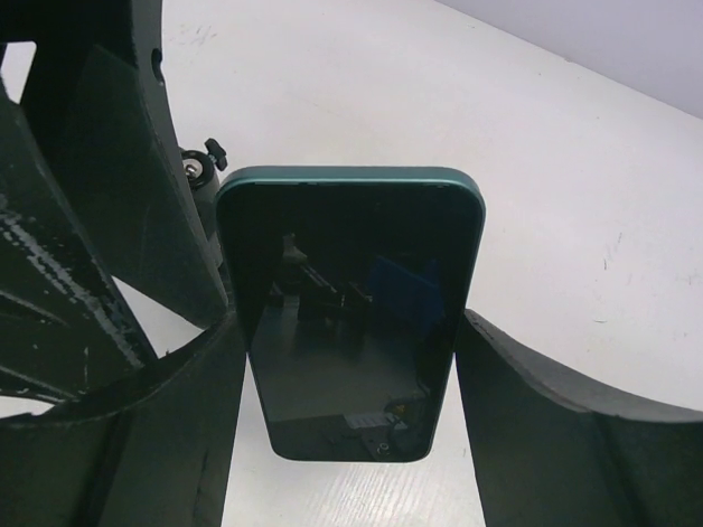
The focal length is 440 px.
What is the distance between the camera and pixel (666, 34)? 52.1 centimeters
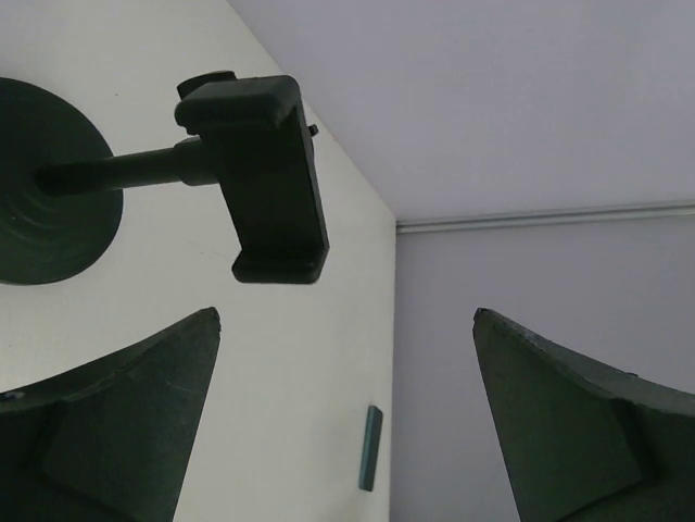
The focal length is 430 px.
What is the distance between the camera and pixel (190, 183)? 19.7 centimeters
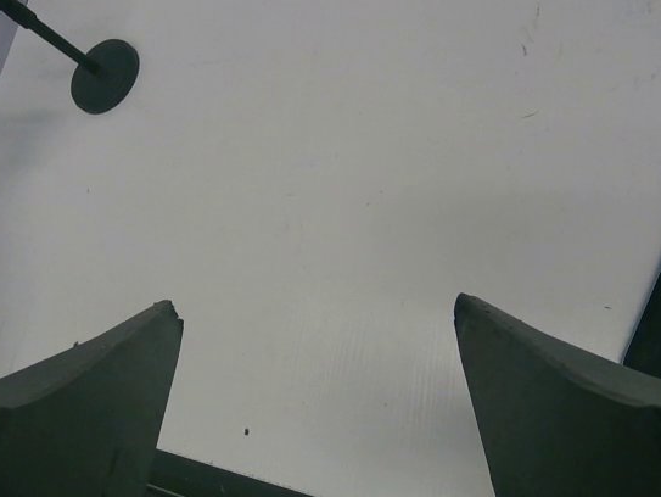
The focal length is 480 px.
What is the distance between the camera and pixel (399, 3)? 49.6 centimeters
